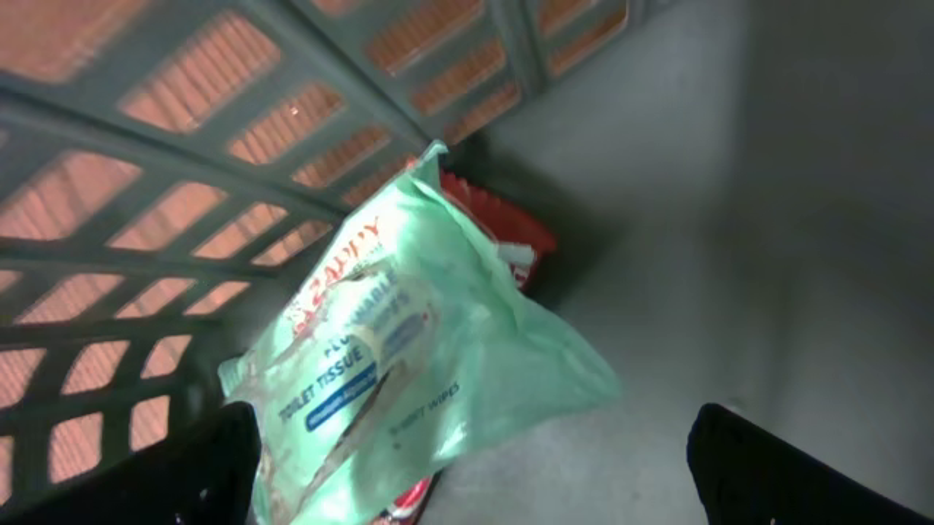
1. how far left right up down to get on the teal packet at 410,363
In centimetres, please.
left: 1.3, then up: 0.4
2. How far ahead, along the approach direction, is the teal packet at 410,363 from the gripper fingers in centimetres?
1.6
